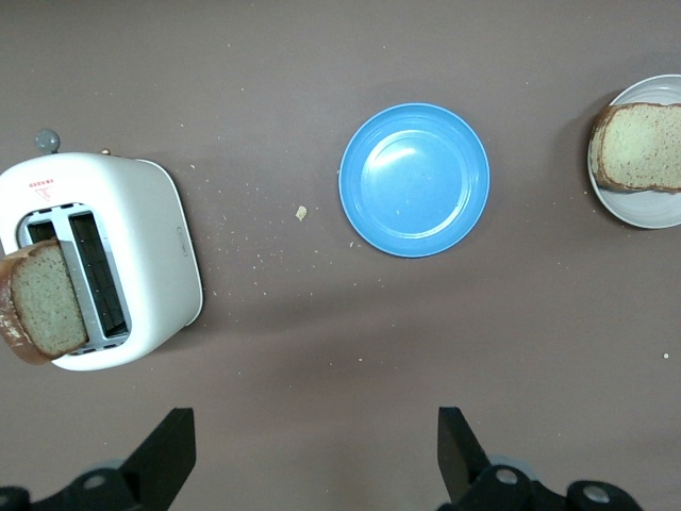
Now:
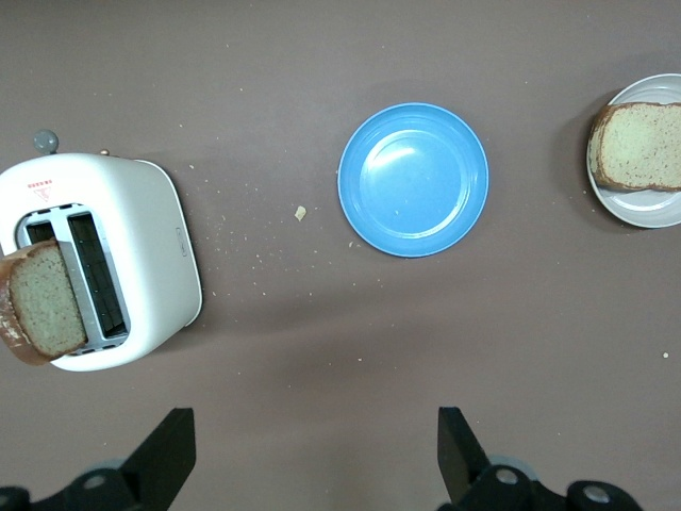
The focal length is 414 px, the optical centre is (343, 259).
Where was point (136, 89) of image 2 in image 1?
[137, 89]
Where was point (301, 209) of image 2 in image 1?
[302, 209]
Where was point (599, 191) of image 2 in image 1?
[600, 191]
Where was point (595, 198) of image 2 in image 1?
[596, 199]
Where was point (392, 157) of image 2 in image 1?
[393, 157]
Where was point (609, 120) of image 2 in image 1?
[610, 121]
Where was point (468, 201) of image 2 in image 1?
[469, 202]
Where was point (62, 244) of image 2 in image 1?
[63, 243]
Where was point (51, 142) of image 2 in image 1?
[53, 141]
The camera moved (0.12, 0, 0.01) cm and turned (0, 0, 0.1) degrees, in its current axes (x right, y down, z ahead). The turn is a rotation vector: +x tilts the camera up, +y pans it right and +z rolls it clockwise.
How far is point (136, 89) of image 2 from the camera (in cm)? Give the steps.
In image 1: (137, 89)
Lens distortion: small
Corrected for the turn = (137, 89) rotated by (0, 0, -0.1) degrees = (137, 89)
Disparity in x = 137 - 136 = 1 px, too small to triangulate
Estimated depth ≈ 53.7 cm
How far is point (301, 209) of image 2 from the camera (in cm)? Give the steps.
In image 1: (302, 209)
Lens distortion: small
Corrected for the turn = (302, 209) rotated by (0, 0, -0.1) degrees = (302, 209)
Disparity in x = 302 - 301 = 1 px, too small to triangulate
Estimated depth ≈ 56.4 cm
